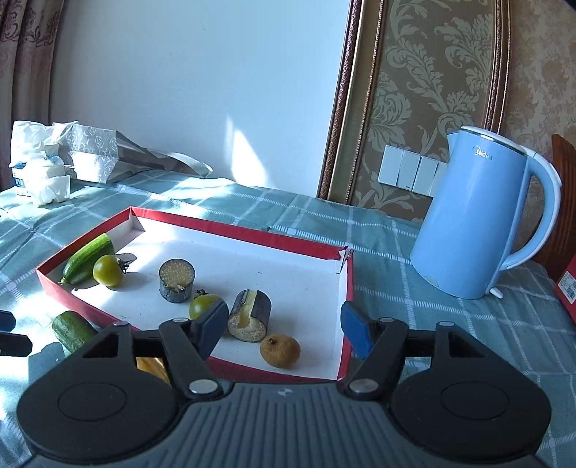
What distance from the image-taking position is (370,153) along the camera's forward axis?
0.587 metres

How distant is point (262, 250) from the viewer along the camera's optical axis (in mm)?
340

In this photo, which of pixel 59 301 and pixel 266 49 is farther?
pixel 266 49

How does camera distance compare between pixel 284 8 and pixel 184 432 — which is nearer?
pixel 184 432

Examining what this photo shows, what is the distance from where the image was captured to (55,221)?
0.341 metres

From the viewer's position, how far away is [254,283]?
29.6 centimetres

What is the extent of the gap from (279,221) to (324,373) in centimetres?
28.8

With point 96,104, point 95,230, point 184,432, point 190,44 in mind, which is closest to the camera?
point 184,432

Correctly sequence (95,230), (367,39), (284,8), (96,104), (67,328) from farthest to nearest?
(96,104), (284,8), (367,39), (95,230), (67,328)

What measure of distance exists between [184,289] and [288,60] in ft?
2.008

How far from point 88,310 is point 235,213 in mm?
308

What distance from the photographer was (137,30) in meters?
0.621

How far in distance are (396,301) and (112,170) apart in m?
0.576

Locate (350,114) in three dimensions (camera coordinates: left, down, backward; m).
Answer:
(-0.137, -0.264, -0.553)

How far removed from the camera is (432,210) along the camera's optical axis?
372mm

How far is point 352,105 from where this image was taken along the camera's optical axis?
543mm

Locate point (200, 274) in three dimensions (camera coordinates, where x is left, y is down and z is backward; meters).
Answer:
(0.098, 0.045, -0.295)

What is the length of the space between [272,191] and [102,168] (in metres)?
0.385

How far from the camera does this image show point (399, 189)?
605 millimetres

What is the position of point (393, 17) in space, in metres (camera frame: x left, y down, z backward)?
(-0.239, -0.491, -0.440)

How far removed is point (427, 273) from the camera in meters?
0.361

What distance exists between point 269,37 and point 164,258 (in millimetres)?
610

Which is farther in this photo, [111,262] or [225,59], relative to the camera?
[225,59]
